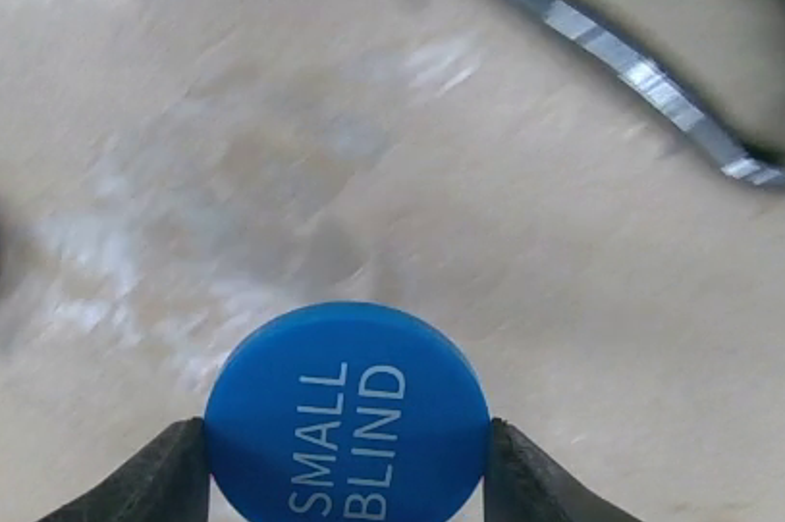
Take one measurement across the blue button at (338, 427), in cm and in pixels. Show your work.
True size: about 4.8 cm
Opposite edges: (207, 427), (488, 427)
Size in the image = 488 - 207 = 281 px
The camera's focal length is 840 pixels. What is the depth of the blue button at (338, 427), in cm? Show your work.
Distance = focal length * true size / size in the image = 840 * 4.8 / 281 = 14.3 cm
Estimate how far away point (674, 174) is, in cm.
19.7
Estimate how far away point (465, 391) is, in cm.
14.2
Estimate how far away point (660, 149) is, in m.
0.194
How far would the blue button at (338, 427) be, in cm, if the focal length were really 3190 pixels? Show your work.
Distance = focal length * true size / size in the image = 3190 * 4.8 / 281 = 54.5 cm
